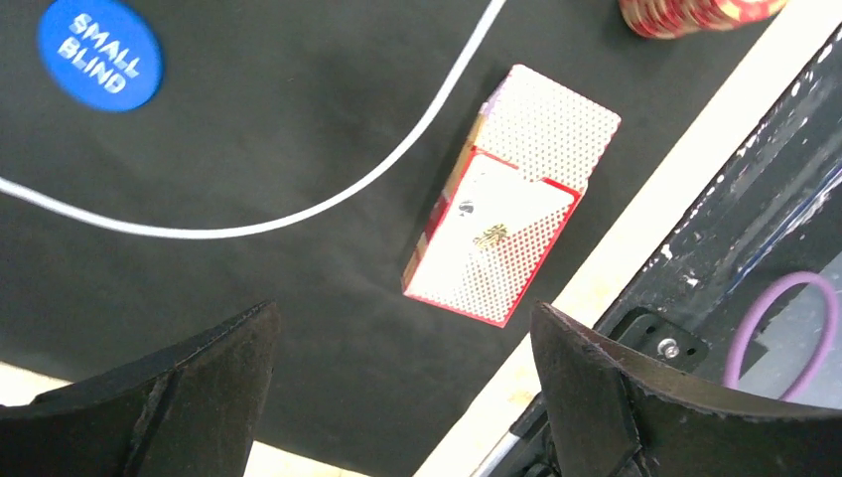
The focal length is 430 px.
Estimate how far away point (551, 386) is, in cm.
12.6
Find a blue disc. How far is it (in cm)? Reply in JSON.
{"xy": [97, 44], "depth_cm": 18.9}
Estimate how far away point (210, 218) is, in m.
0.229
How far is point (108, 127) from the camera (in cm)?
20.6
